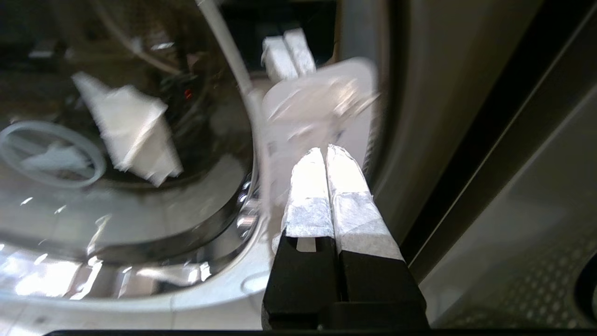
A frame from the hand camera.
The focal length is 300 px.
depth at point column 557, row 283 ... 28.8 centimeters
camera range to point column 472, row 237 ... 27.4 centimeters
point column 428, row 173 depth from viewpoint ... 25.4 centimeters
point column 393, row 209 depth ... 28.5 centimeters
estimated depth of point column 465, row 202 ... 25.5 centimeters
